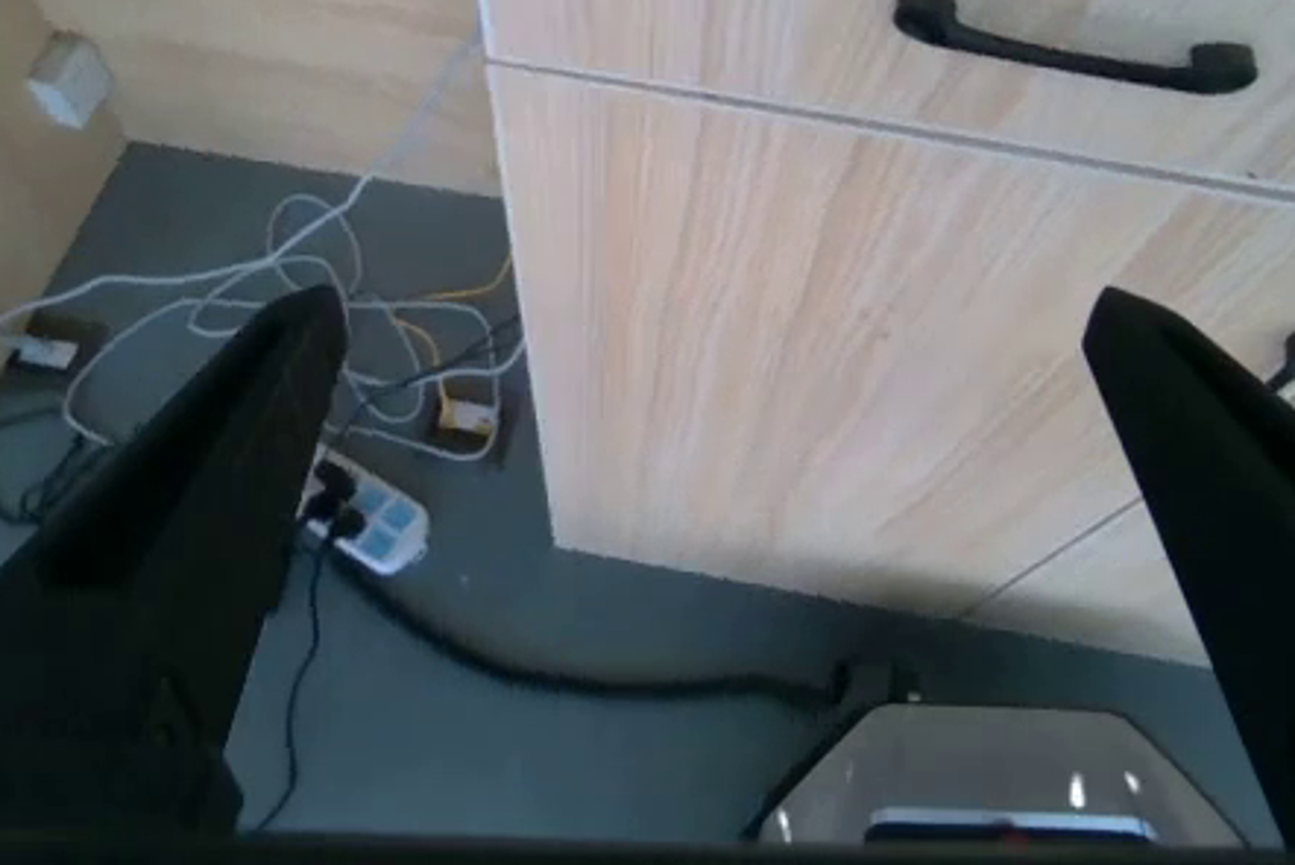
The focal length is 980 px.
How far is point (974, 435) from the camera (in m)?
0.630
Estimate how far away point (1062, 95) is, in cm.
37.2
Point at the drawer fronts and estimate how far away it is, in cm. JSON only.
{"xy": [892, 312], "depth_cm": 52.1}
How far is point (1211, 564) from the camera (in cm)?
10.6
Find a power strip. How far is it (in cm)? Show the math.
Location: (367, 514)
Endpoints: (342, 551), (385, 482)
Size in pixels = sqrt((385 - 342)**2 + (551 - 482)**2) = 81 px
Real size ~ 8.2 cm
Depth = focal length * real size / size in pixels = 980 * 8.2 / 81 = 99.2 cm
